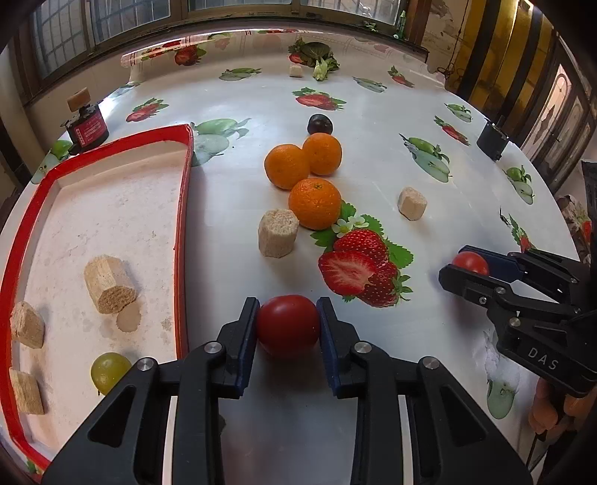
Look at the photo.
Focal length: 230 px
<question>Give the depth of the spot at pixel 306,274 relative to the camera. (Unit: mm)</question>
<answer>It's roughly 144 mm from the lens.</answer>
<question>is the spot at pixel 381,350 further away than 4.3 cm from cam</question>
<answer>Yes</answer>
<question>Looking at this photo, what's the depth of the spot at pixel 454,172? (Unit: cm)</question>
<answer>Somewhere near 22.7 cm.</answer>
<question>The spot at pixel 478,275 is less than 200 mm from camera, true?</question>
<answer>Yes</answer>
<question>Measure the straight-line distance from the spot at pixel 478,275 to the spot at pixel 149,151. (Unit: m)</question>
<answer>They're about 0.293 m apart.</answer>
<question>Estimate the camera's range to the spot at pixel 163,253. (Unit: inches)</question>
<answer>The camera is 5.6 in from the spot at pixel 163,253.</answer>
